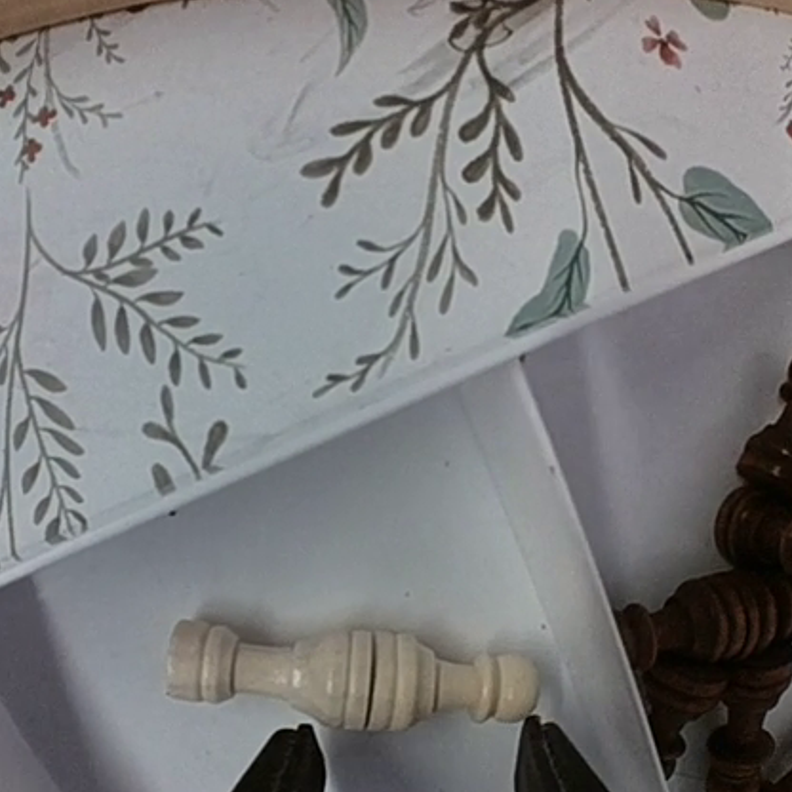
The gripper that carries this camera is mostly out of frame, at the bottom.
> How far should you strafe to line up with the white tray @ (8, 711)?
About 74 millimetres to the left.
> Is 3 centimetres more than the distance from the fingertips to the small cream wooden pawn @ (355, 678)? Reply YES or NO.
YES.
